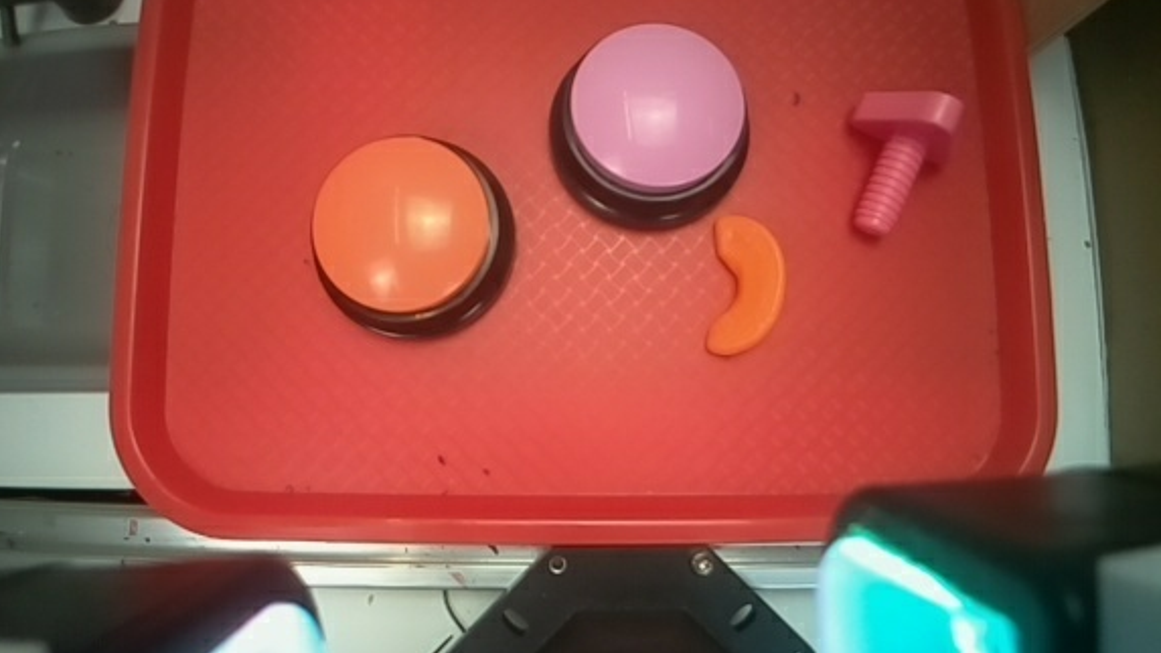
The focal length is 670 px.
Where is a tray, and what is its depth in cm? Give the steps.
Location: (570, 449)
Endpoints: (124, 210), (1040, 210)
Size in the image = 1040 - 124 = 916 px
Real size ≈ 41.1 cm
Distance from the camera = focal length * real size / size in the image = 670 * 41.1 / 916 = 30.1 cm
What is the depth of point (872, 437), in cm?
29.8
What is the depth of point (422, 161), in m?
0.27
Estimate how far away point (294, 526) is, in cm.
27.7
